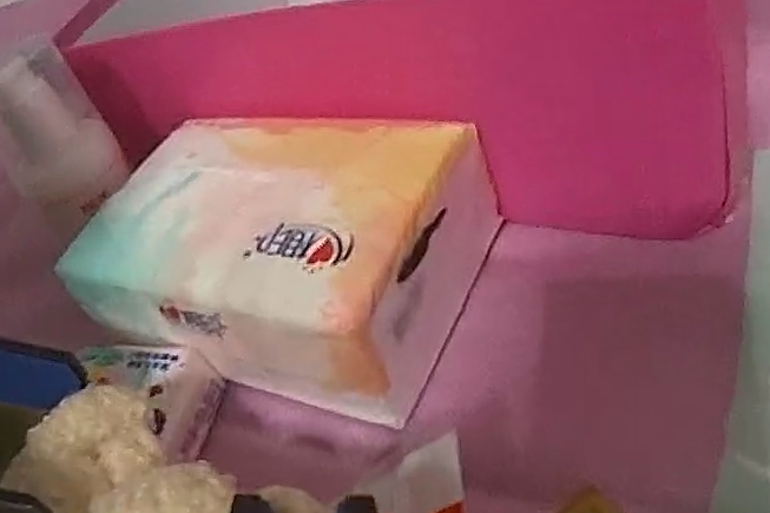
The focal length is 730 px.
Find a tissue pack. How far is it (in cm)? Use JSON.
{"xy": [313, 258], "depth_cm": 19.6}
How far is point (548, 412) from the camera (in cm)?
19.8
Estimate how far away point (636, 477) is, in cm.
17.4
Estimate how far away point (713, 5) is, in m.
0.146
